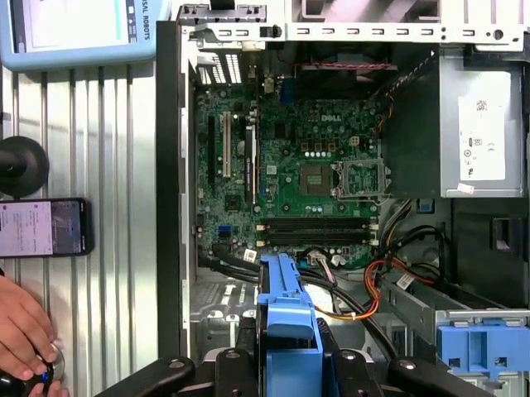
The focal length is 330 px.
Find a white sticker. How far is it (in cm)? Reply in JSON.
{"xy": [483, 141], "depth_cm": 30.3}
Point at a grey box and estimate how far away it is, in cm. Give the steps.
Position in the image: (464, 75)
Edge pixels: (454, 50), (454, 197)
Size in pixels = 197 − 50 = 147 px
Real size ≈ 13.7 cm
Depth = focal length × real size ÷ size in pixels = 330 × 13.7 ÷ 147 = 30.8 cm
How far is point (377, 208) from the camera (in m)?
0.444
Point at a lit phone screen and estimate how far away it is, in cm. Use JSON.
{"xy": [41, 227], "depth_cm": 44.1}
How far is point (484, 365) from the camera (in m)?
0.293
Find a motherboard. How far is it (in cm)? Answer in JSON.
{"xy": [281, 177], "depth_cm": 44.3}
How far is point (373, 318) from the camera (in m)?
0.363
